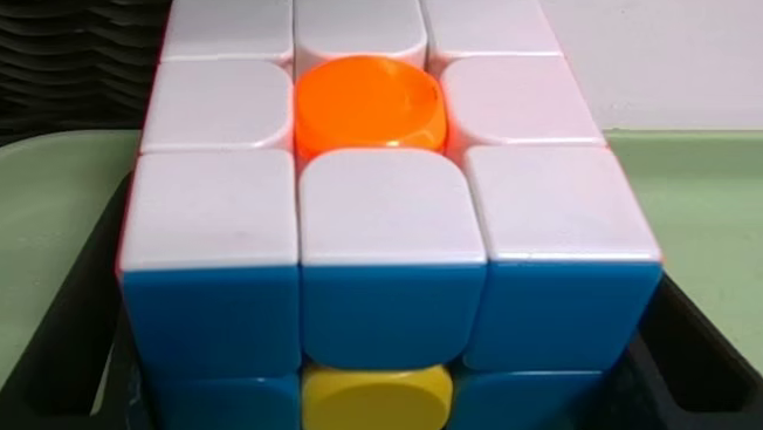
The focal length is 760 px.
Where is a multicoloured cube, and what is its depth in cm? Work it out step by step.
Pixel: (393, 257)
Opposite edges: (121, 251), (658, 251)
Apparent size = 658 − 121 = 537 px
True size ≈ 5.8 cm
Depth = focal length × true size ÷ apparent size = 760 × 5.8 ÷ 537 = 8.2 cm
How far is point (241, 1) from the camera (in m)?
0.119
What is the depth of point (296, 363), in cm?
9.3
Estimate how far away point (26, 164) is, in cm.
15.4
